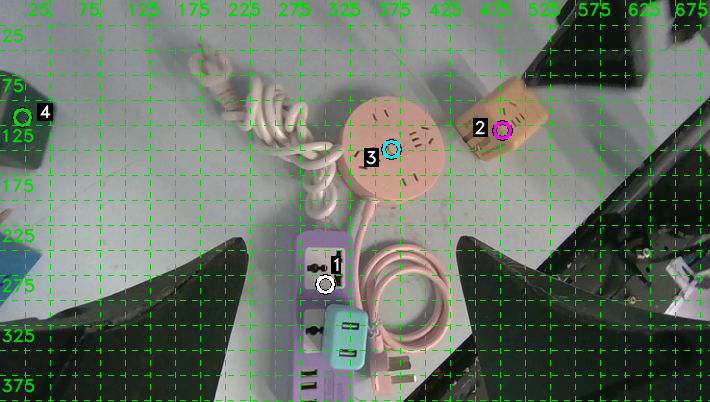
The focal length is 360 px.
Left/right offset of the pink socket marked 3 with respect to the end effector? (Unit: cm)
right 3.4cm
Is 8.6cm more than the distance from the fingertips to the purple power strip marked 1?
no
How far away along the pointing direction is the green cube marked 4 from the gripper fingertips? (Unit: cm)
~12.7cm
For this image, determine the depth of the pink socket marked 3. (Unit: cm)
~33.1cm
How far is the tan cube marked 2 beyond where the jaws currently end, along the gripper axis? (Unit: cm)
~18.2cm
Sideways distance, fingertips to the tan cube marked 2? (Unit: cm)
right 13.7cm
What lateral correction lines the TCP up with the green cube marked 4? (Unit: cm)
left 23.6cm
